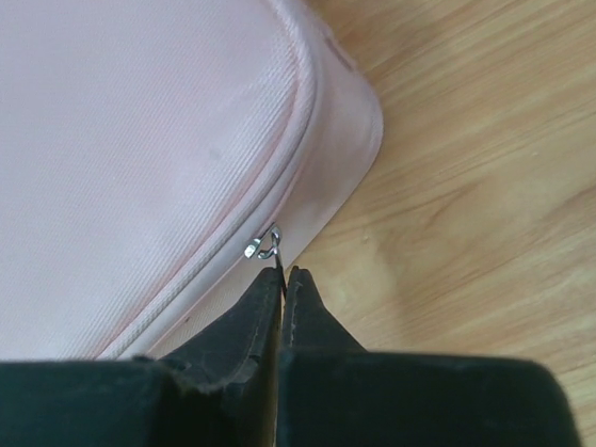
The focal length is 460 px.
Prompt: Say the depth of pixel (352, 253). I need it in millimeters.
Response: Roughly 213 mm

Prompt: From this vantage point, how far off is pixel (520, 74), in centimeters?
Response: Roughly 18.8 cm

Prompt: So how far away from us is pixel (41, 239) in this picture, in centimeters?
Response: Roughly 15.2 cm

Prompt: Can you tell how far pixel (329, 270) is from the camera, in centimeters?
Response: Roughly 21.7 cm

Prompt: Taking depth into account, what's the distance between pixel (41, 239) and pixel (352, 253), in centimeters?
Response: Roughly 12.7 cm

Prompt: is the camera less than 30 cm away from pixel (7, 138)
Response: Yes

